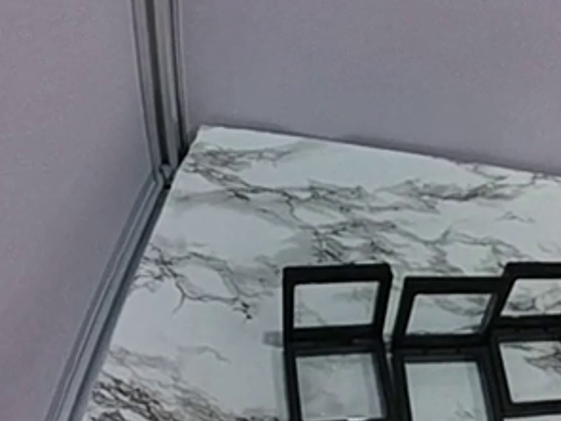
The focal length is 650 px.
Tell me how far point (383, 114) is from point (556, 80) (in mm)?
158

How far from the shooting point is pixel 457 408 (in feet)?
1.34

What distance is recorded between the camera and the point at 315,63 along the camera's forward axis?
1.816 feet

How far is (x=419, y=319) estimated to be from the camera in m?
0.46

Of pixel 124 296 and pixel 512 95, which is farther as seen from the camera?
pixel 512 95

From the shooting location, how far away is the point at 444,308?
470mm

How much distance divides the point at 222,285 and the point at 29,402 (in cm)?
16.7

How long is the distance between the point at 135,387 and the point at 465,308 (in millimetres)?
248

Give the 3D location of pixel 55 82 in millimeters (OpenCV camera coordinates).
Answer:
(-151, -84, 410)

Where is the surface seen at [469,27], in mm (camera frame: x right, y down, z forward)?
(150, -150, 496)

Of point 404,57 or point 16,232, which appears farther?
point 404,57

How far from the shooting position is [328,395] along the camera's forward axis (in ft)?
1.37

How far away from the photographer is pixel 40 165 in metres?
0.41

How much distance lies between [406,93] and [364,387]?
0.27 m

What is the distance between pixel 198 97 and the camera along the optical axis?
1.984 ft

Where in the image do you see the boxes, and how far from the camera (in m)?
(436, 351), 0.436 m

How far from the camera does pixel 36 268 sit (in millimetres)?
415

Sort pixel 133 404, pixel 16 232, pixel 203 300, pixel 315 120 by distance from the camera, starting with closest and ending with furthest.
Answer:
pixel 16 232, pixel 133 404, pixel 203 300, pixel 315 120
